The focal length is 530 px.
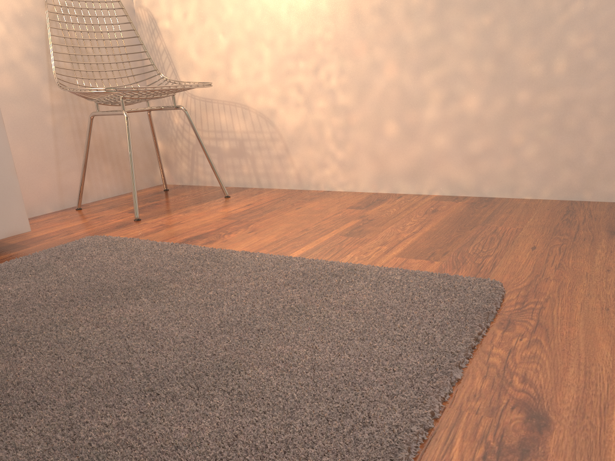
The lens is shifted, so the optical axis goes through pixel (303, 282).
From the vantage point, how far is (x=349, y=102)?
2.10 meters

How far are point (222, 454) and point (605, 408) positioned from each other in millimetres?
501

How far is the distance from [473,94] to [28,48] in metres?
1.70

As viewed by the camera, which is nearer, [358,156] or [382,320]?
[382,320]

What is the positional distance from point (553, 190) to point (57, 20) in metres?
1.97

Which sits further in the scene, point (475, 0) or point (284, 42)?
point (284, 42)

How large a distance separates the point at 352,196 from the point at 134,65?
4.18 ft

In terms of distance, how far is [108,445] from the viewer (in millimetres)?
664

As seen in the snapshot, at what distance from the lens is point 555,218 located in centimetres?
161

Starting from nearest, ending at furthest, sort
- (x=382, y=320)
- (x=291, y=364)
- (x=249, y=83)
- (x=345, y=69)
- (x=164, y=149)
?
(x=291, y=364), (x=382, y=320), (x=345, y=69), (x=249, y=83), (x=164, y=149)

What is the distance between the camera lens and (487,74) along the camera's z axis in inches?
71.5

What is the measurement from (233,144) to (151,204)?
49cm

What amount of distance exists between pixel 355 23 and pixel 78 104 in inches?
48.1

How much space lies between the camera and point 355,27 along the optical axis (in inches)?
78.4

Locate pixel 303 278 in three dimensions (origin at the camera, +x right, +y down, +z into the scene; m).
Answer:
(0.00, -0.01, 1.19)

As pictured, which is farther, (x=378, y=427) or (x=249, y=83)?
(x=249, y=83)

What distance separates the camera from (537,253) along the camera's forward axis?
4.30 ft

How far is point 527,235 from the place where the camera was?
1466 millimetres

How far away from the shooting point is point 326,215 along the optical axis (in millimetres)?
1844

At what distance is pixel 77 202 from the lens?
2.24m

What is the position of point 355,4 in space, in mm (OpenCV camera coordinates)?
(194, -1027, 1962)

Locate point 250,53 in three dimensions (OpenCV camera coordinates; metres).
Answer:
(-0.22, -0.97, 2.25)

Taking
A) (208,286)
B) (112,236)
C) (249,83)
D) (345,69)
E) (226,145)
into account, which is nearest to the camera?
(208,286)
